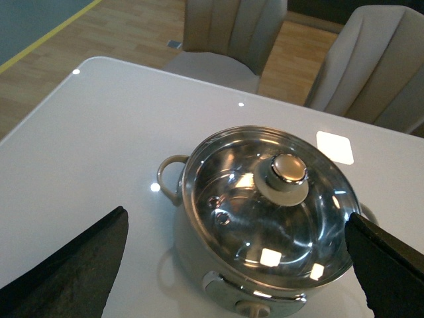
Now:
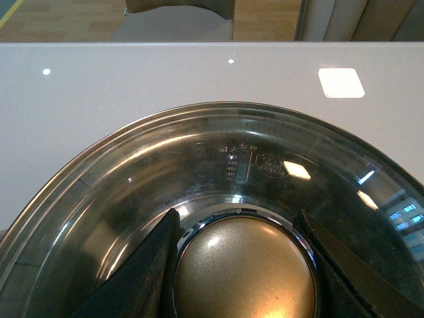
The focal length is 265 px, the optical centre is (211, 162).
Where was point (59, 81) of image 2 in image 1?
[155, 93]
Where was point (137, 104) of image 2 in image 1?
[204, 120]
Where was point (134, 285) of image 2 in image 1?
on the gripper
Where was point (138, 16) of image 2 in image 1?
[189, 54]
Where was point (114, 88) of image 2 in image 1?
[190, 107]
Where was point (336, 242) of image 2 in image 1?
on the gripper
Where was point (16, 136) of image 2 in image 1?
[129, 120]
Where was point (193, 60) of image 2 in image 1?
[240, 103]
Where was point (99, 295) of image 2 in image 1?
on the gripper
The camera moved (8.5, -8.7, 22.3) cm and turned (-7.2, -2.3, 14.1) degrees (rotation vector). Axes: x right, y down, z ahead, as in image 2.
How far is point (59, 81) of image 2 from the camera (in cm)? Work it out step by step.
In image 1: (155, 93)
Lens distortion: small
With the camera's turn undone = (155, 93) rotated by (7.2, 2.3, -14.1) degrees = (144, 72)
Parallax in x = 144 - 59 = 85 px
Pixels from centre = 144 - 211 = -67 px
Depth = (focal length * move right - pixels from centre * move ahead) / parallax = (265 * 8.5 - (-67) * 22.3) / 85 = (2252.5 - (-1494.1)) / 85 = 3746.6 / 85 = 44.1 cm
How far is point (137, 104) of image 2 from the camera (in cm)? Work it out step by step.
In image 1: (204, 120)
Lens distortion: small
With the camera's turn undone = (204, 120) rotated by (7.2, 2.3, -14.1) degrees = (200, 87)
Parallax in x = 200 - 137 = 63 px
Pixels from centre = 200 - 211 = -11 px
Depth = (focal length * move right - pixels from centre * move ahead) / parallax = (265 * 8.5 - (-11) * 22.3) / 63 = (2252.5 - (-245.3)) / 63 = 2497.8 / 63 = 39.6 cm
